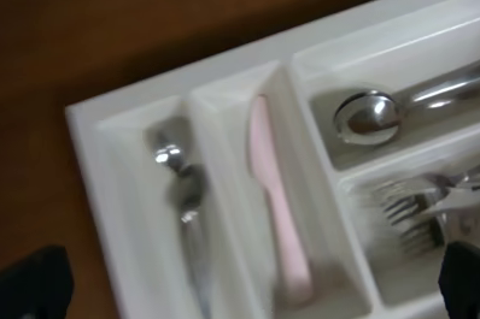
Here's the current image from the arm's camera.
(1) Is the gripper to the left of the spoon located at column 372, row 112 in the image?
A) No
B) Yes
Solution: B
(2) I need the approach-axis distance from the fingertips to the spoon located at column 372, row 112.
A) 392 millimeters
B) 224 millimeters
Solution: B
